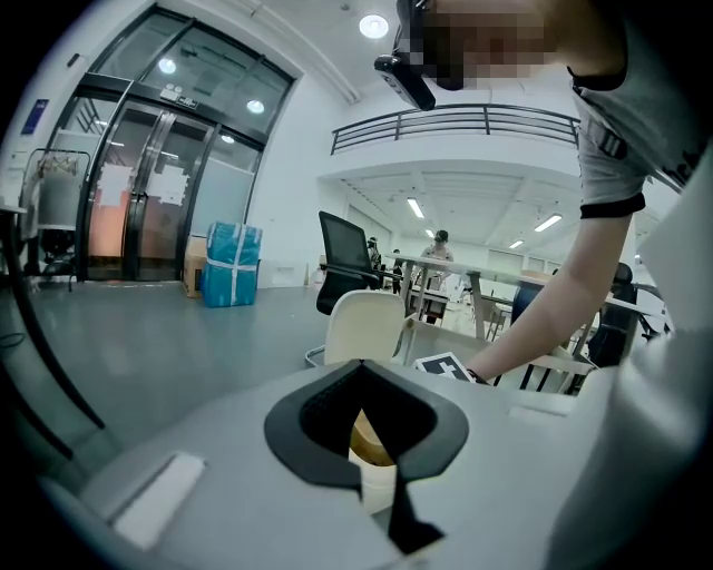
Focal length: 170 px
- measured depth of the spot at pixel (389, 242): 640 centimetres.
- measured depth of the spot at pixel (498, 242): 474 centimetres.
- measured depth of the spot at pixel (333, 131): 298 centimetres.
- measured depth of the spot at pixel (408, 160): 213 centimetres.
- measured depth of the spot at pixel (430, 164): 208 centimetres.
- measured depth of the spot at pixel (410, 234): 588 centimetres.
